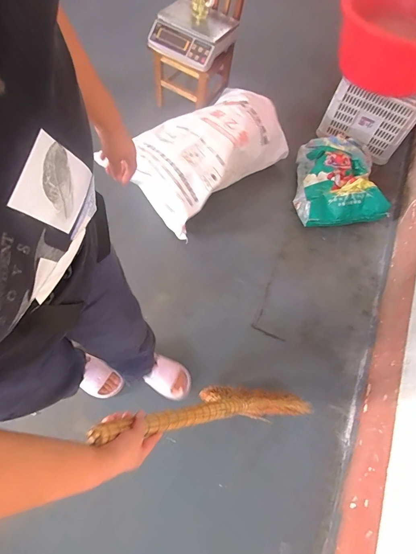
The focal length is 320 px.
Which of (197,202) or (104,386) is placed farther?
(197,202)

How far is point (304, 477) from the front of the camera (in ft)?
3.354

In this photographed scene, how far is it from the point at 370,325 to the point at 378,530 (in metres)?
0.705

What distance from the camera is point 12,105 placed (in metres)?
0.181

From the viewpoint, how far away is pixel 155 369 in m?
1.067

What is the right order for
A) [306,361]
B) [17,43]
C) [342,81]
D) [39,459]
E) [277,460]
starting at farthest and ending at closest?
1. [342,81]
2. [306,361]
3. [277,460]
4. [39,459]
5. [17,43]

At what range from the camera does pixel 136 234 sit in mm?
1313

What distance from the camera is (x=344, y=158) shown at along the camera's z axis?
1.498 meters

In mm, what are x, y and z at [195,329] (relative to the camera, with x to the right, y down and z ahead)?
(-47, 199, 1212)

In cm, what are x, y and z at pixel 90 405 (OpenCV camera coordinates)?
(-39.6, 43.4, 106.5)

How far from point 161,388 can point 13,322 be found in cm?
93.1

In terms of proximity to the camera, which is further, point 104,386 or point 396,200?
point 396,200

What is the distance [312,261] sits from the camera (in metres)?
1.452

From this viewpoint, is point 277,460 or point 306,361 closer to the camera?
point 277,460

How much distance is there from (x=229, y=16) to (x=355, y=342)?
161.1 centimetres

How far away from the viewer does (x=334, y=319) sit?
4.293ft

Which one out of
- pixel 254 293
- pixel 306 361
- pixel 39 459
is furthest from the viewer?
pixel 254 293

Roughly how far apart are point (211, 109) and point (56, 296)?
1323 millimetres

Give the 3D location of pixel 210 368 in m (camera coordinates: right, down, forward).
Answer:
(0.008, 0.329, 1.133)

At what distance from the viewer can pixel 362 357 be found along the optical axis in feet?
4.003

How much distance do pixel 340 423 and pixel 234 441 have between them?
382mm

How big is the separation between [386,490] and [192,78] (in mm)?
1849

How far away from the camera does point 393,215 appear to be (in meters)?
1.534
